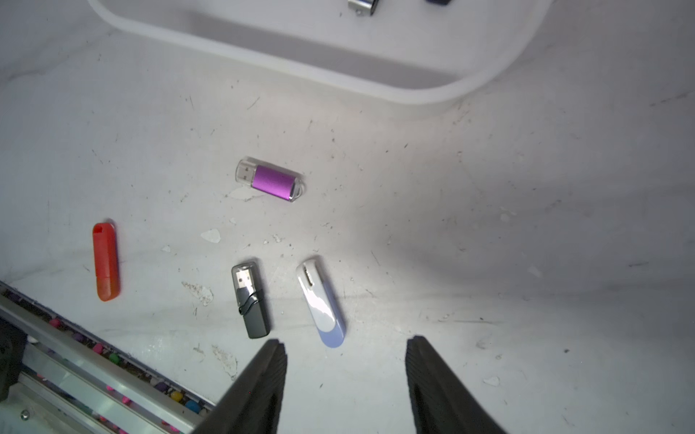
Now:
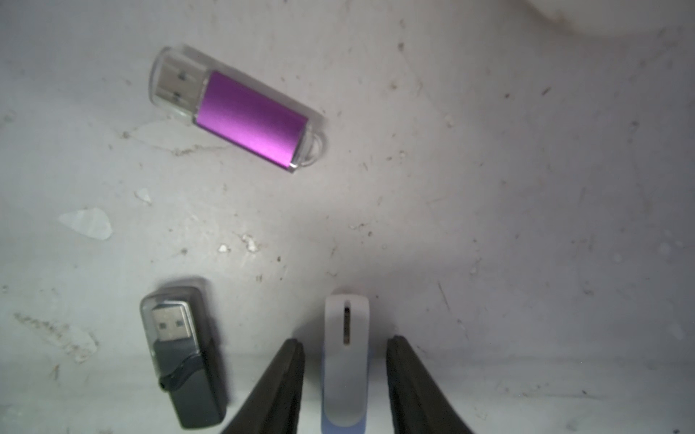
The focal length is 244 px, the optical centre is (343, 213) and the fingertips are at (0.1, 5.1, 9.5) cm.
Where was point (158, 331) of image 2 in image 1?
[238, 283]
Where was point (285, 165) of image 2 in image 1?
[287, 198]
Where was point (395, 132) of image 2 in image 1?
[336, 177]
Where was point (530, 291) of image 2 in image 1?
[425, 252]
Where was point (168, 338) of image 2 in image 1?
[242, 286]
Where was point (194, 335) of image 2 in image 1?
[253, 284]
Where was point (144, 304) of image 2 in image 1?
[233, 270]
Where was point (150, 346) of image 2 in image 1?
[235, 293]
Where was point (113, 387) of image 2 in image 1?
[219, 319]
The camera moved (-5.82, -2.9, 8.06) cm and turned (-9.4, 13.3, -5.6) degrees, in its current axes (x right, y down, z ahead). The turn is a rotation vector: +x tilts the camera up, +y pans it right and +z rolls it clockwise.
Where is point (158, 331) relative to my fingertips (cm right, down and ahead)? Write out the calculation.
Same point in image 1: (238, 283)
Lens distortion: small
With the camera's turn undone = (238, 283) rotated by (9.4, -13.3, 5.6) degrees = (161, 233)
Disparity in y = 233 − 331 = -98 px
Pixels from centre = 233 − 213 = 20 px
Depth = (focal length × move down − pixels from centre × move ahead) / disparity = (244 × (-2.9) − 20 × 8.06) / (-98) = (-707.6 − 161.2) / (-98) = -868.8 / (-98) = 8.9 cm
Right of the camera ≈ -6.8 cm
Down from the camera ≈ 4.0 cm
From the fingertips = (right, down, depth) − fingertips = (-6.8, 4.0, 8.9) − (0.1, 5.1, 9.5) = (-6.9, -1.1, -0.6) cm
Would the fingertips close on that exact spot? no
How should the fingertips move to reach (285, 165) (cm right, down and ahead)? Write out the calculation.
Same point in image 1: (287, 198)
Lens distortion: small
With the camera's turn undone = (287, 198) rotated by (9.4, -13.3, 5.6) degrees = (224, 145)
Disparity in x = 224 − 285 = -61 px
Pixels from centre = 224 − 343 = -119 px
Depth = (focal length × move right − pixels from centre × move ahead) / disparity = (244 × (-5.82) − (-119) × 8.06) / (-61) = (-1420.08 − (-959.14)) / (-61) = -460.94 / (-61) = 7.6 cm
Right of the camera = (x − centre x) × depth / focal length = (285 − 343) × 7.6 / 244 = -1.8 cm
Down from the camera = (y − centre y) × depth / focal length = (165 − 213) × 7.6 / 244 = -1.5 cm
From the fingertips = (right, down, depth) − fingertips = (-1.8, -1.5, 7.6) − (0.1, 5.1, 9.5) = (-1.9, -6.6, -1.9) cm
Would the fingertips close on that exact spot? no
